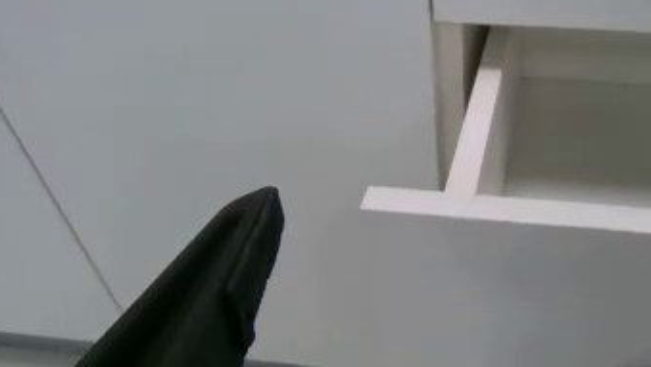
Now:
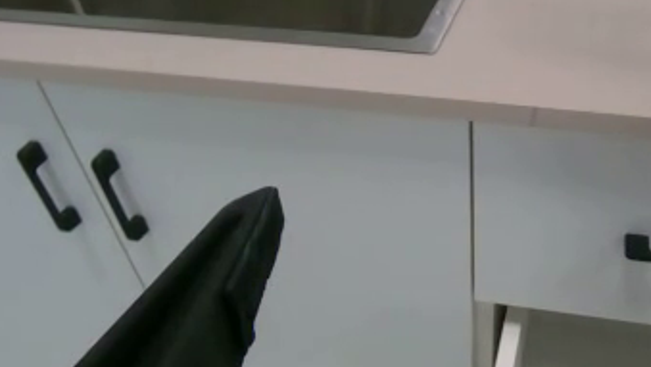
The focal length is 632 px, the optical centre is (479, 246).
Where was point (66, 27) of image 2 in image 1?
out of view
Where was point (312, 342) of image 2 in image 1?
[219, 141]
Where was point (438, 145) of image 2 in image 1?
out of view
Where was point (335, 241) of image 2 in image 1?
out of view
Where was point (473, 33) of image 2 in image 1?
out of view
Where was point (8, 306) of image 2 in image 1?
out of view
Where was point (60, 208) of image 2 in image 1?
out of view
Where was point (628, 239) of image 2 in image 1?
out of view
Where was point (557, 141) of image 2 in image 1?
out of view
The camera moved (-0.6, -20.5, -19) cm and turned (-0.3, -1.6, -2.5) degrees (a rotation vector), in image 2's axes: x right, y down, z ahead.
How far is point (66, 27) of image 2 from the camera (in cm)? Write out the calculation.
Match in image 1: out of view, so can't triangulate
Depth by eye ≈ 54.8 cm
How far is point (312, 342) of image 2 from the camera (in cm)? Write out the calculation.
Match in image 1: (219, 141)
Lens distortion: small
With the camera's turn undone = (219, 141) rotated by (0.3, 1.6, 2.5) degrees = (244, 128)
Parallax in y = 128 - 342 = -214 px
Pixels from centre = 128 - 246 = -118 px
Depth = (focal length * move down - pixels from centre * move ahead) / parallax = (632 * (-20.5) - (-118) * (-19)) / (-214) = (-12956 - 2242) / (-214) = -15198 / (-214) = 71.0 cm
